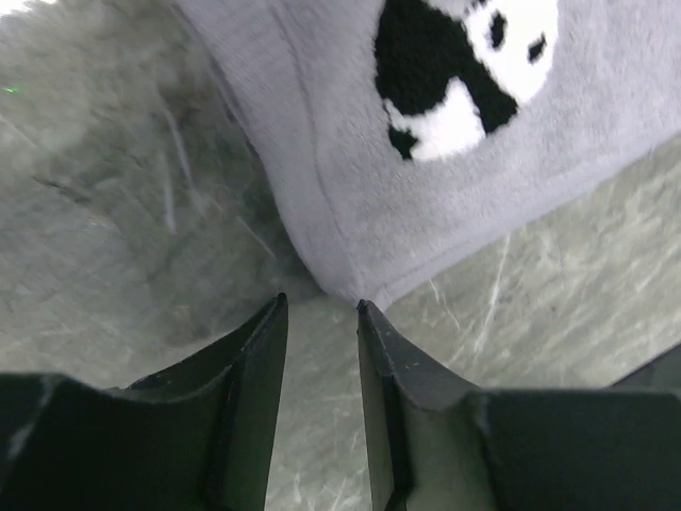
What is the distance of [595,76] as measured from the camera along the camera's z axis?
145 millimetres

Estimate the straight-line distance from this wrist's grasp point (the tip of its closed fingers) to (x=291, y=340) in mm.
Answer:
24

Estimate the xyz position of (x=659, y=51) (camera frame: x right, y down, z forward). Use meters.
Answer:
(0.116, -0.075, 0.149)

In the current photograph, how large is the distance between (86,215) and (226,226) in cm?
3.8

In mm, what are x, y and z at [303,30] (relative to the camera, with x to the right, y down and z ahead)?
(-9, -59, 106)

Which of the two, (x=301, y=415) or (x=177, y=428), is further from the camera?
(x=301, y=415)

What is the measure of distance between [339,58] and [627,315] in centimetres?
24.6

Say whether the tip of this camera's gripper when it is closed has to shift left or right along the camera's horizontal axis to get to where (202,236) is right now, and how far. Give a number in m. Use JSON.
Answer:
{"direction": "left", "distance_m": 0.036}

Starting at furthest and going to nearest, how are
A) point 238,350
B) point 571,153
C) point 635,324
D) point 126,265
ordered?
point 635,324, point 571,153, point 126,265, point 238,350

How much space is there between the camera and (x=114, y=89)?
0.102 metres

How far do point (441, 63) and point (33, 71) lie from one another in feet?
0.341

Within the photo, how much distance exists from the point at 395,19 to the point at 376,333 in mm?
83

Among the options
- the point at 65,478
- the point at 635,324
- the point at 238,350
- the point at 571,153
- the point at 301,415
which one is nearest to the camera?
the point at 65,478

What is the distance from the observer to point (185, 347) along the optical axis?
147 millimetres

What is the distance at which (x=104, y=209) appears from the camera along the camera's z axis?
0.115 meters

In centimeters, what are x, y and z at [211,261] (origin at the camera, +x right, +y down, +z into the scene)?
(-4.1, 0.1, 13.5)

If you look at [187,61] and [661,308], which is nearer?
[187,61]

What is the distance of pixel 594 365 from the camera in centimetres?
27.2

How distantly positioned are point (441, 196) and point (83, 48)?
4.42 inches

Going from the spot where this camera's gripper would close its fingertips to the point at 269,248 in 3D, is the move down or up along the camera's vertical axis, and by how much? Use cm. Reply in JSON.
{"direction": "up", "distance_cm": 2.1}

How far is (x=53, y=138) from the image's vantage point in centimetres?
10.2

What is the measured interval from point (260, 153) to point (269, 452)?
0.088 meters

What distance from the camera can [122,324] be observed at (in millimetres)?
134

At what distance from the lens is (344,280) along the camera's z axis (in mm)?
155

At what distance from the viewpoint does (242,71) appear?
10.9cm

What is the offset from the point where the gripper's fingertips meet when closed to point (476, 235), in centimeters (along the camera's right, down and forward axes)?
(6.2, -2.7, 2.0)

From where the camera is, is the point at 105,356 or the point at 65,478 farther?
the point at 105,356
